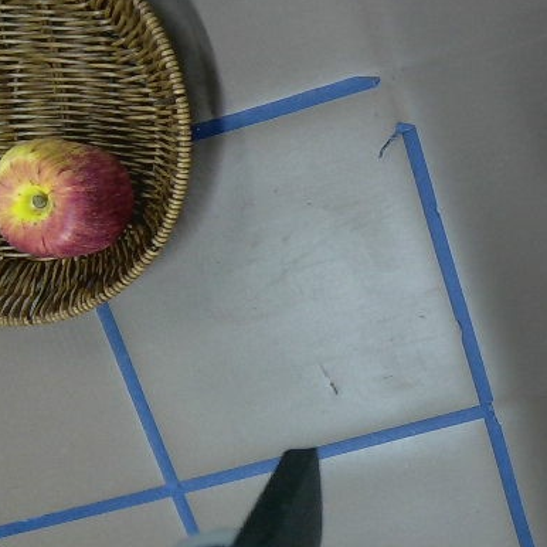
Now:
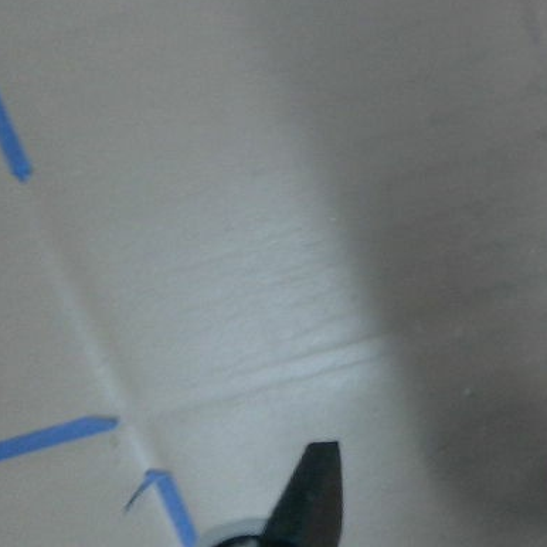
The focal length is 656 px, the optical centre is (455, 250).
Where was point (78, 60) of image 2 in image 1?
out of view
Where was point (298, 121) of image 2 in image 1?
out of view
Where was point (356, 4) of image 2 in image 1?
out of view
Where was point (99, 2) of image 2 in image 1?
out of view
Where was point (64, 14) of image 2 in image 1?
out of view
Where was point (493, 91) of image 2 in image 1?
out of view
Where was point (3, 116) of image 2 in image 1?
out of view
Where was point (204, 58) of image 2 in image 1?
out of view
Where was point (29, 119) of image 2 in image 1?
out of view
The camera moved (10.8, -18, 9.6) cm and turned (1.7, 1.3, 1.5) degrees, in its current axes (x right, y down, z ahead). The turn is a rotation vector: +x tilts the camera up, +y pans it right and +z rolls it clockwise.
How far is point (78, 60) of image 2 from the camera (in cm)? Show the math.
In image 1: out of view, so can't triangulate
Depth by eye: about 29.0 cm
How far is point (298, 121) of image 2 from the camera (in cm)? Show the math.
In image 1: out of view, so can't triangulate
Depth by eye: about 29.4 cm
